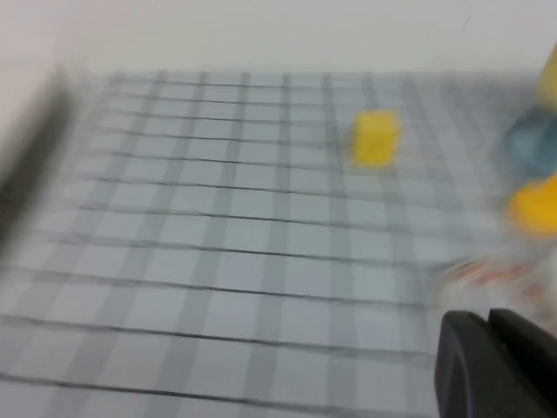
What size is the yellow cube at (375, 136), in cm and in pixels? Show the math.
True size ≈ 5.3 cm
Edge pixels: (375, 110), (375, 165)
Apparent size = 165 − 110 = 55 px
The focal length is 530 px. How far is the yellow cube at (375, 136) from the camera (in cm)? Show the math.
Depth = focal length × true size / apparent size = 530 × 5.3 / 55 = 51.1 cm
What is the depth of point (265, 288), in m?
0.36
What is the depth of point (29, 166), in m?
0.49
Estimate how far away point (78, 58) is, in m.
0.62
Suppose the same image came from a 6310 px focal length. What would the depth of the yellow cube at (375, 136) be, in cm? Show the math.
Depth = focal length × true size / apparent size = 6310 × 5.3 / 55 = 608.1 cm
